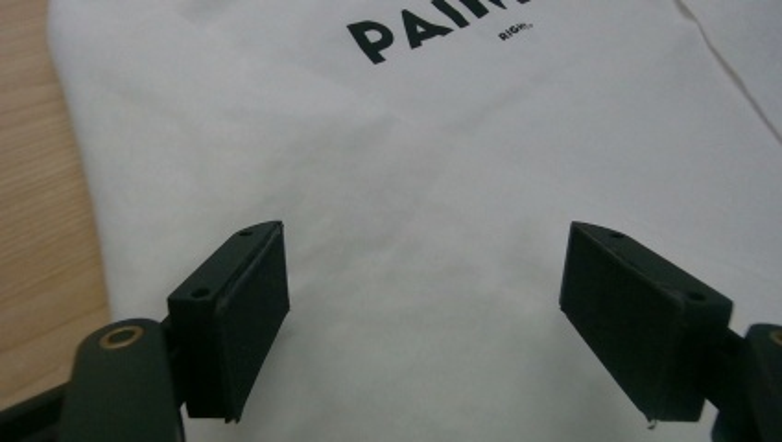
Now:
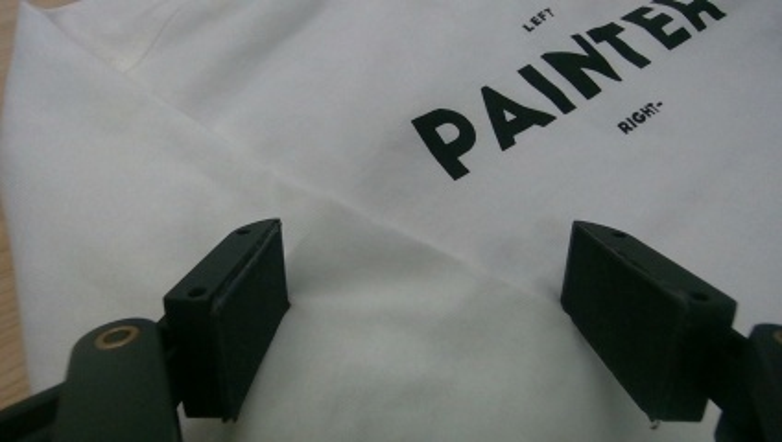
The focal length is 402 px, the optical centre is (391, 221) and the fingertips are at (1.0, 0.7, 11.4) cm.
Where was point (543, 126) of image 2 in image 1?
[443, 35]
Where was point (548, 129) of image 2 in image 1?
[447, 37]
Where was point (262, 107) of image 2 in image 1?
[240, 19]
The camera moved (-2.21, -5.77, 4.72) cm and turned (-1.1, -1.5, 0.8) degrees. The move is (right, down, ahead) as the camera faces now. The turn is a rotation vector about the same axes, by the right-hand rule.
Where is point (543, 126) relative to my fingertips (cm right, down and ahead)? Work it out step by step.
Same point in image 1: (443, 35)
Lens distortion: small
Without the rotation = (443, 35) rotated by (1.1, 1.5, -0.8) degrees = (452, 24)
Parallax in y = 24 − 126 = -102 px
Pixels from centre = 24 − 221 = -197 px
Depth = (focal length × move down − pixels from centre × move ahead) ÷ parallax = (402 × (-5.77) − (-197) × 4.72) ÷ (-102) = (-2319.54 − (-929.84)) ÷ (-102) = -1389.7 ÷ (-102) = 13.6 cm
Right of the camera = (x − centre x) × depth ÷ focal length = (543 − 391) × 13.6 ÷ 402 = 5.1 cm
Down from the camera = (y − centre y) × depth ÷ focal length = (126 − 221) × 13.6 ÷ 402 = -3.2 cm
From the fingertips = (right, down, depth) − fingertips = (5.1, -3.2, 13.6) − (1.0, 0.7, 11.4) = (4.1, -3.9, 2.2) cm
Would the fingertips close on that exact spot? no
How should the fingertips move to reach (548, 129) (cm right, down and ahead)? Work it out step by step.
Same point in image 1: (447, 37)
Lens distortion: small
Without the rotation = (447, 37) rotated by (1.1, 1.5, -0.8) degrees = (456, 26)
Parallax in y = 26 − 129 = -103 px
Pixels from centre = 26 − 221 = -195 px
Depth = (focal length × move down − pixels from centre × move ahead) ÷ parallax = (402 × (-5.77) − (-195) × 4.72) ÷ (-103) = (-2319.54 − (-920.4)) ÷ (-103) = -1399.14 ÷ (-103) = 13.6 cm
Right of the camera = (x − centre x) × depth ÷ focal length = (548 − 391) × 13.6 ÷ 402 = 5.3 cm
Down from the camera = (y − centre y) × depth ÷ focal length = (129 − 221) × 13.6 ÷ 402 = -3.1 cm
From the fingertips = (right, down, depth) − fingertips = (5.3, -3.1, 13.6) − (1.0, 0.7, 11.4) = (4.3, -3.8, 2.2) cm
Would the fingertips close on that exact spot? no
